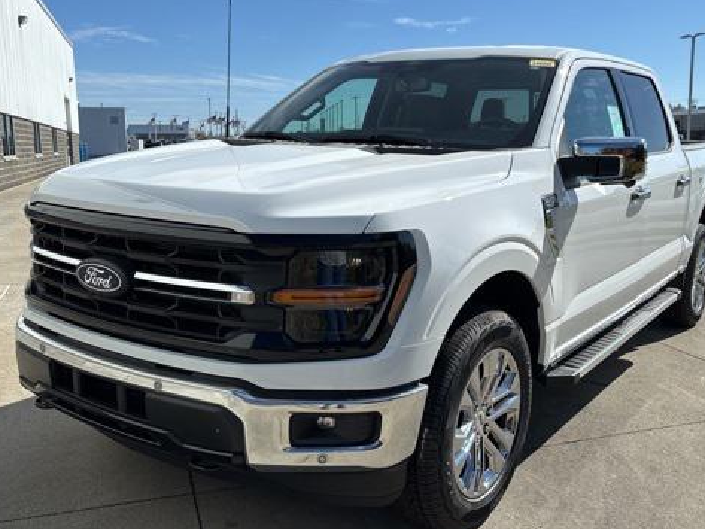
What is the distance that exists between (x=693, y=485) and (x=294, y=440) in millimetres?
2009

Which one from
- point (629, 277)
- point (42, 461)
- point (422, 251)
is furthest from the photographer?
point (629, 277)

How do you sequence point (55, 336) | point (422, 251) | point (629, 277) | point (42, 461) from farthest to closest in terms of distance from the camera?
point (629, 277) > point (42, 461) > point (55, 336) > point (422, 251)

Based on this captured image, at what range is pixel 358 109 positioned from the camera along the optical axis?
4.05 meters

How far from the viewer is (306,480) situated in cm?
246

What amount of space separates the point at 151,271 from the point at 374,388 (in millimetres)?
857

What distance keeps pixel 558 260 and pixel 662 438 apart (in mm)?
1261

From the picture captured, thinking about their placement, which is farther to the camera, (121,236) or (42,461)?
(42,461)

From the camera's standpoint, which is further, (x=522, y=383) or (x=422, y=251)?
(x=522, y=383)

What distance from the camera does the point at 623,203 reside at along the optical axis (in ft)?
13.1

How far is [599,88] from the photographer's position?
4.15 m

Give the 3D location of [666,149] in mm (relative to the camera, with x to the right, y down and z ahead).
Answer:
(2169, -792, 5073)

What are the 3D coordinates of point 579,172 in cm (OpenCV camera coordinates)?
(103, -42, 336)

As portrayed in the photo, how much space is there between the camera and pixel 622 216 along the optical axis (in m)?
4.01

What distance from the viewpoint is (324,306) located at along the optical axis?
2348 mm

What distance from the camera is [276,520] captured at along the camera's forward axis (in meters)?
3.05

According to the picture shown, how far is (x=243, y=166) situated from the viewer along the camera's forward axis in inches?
114

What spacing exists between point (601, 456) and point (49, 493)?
2535 millimetres

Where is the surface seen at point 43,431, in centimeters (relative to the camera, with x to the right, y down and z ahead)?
(-158, 86, 395)

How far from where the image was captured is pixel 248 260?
93.1 inches

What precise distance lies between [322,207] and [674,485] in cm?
217

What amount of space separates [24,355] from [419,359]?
5.50ft

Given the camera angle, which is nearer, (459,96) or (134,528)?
(134,528)
